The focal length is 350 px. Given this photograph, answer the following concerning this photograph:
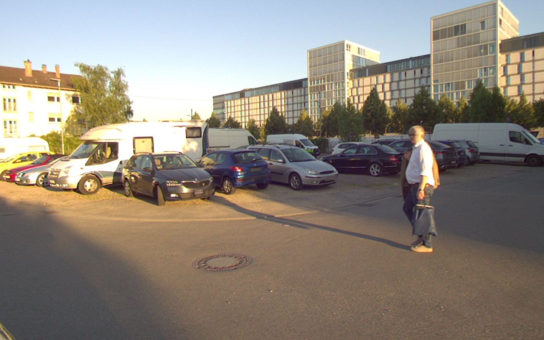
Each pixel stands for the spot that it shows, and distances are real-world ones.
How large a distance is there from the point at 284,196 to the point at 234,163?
6.28 ft

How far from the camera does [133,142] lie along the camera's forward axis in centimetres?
1380

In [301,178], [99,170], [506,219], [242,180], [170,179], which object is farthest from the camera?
[99,170]

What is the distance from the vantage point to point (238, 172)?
1126 cm

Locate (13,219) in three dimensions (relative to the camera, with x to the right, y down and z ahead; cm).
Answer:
(-607, 112, 835)

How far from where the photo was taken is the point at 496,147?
21557 millimetres

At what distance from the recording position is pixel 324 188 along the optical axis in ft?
41.6

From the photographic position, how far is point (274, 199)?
10.4 meters

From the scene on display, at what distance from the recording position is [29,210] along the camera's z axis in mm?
9861

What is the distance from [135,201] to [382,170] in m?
10.1

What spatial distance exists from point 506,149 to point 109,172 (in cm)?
2177

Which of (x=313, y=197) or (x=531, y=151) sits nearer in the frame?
(x=313, y=197)

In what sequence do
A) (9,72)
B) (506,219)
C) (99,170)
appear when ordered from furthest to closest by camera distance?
(9,72) → (99,170) → (506,219)

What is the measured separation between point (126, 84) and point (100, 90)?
3.46 meters

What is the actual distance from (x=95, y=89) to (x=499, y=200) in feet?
153

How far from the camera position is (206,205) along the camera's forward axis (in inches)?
383

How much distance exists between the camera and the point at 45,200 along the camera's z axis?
1182 centimetres

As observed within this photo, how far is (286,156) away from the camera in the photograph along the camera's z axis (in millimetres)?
12812

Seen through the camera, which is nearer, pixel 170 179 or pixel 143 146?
pixel 170 179

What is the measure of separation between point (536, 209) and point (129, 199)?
1074 cm

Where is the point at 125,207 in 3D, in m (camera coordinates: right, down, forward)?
(-4.02, 1.00, 9.75)

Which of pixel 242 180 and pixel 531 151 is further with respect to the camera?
pixel 531 151

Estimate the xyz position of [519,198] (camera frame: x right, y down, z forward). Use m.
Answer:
(6.45, 0.72, 9.20)
